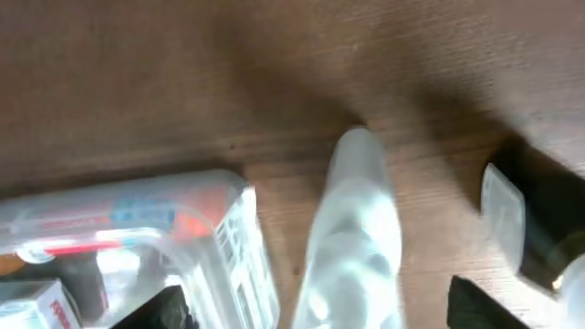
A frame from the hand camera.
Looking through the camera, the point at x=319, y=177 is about twenty-two centimetres away.
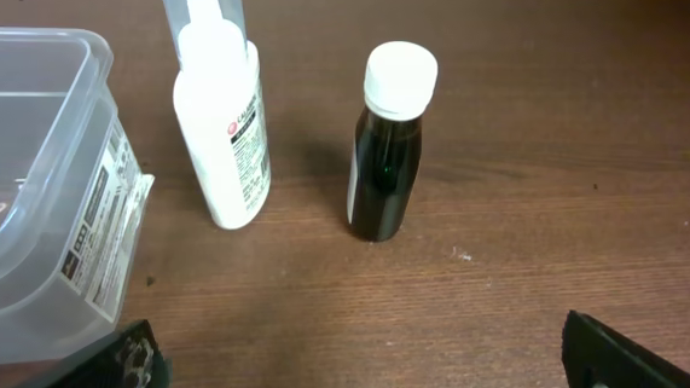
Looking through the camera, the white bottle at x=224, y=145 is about eighteen centimetres away.
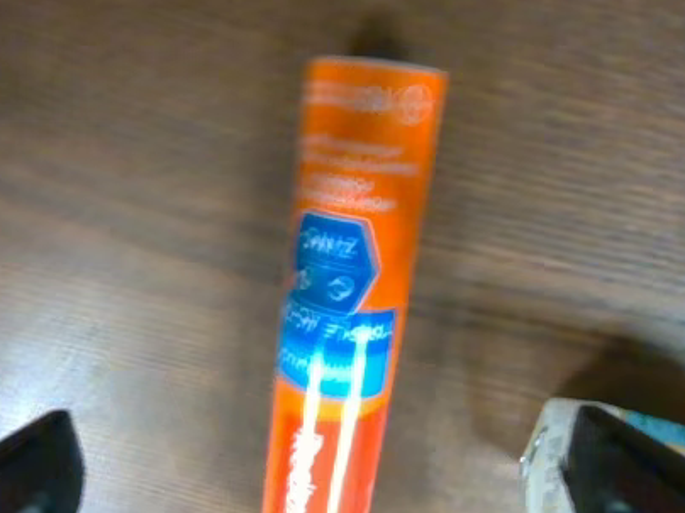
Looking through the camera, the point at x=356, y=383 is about eleven centimetres away.
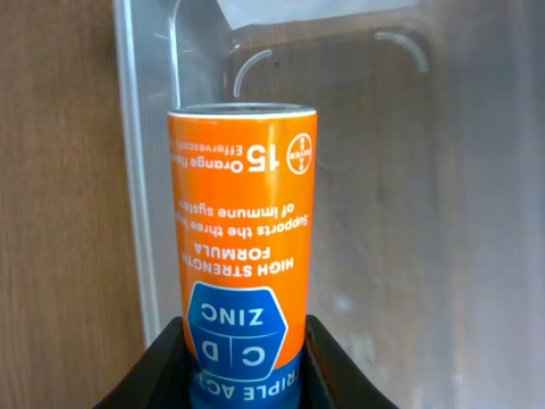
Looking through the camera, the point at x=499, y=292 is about twenty centimetres away.
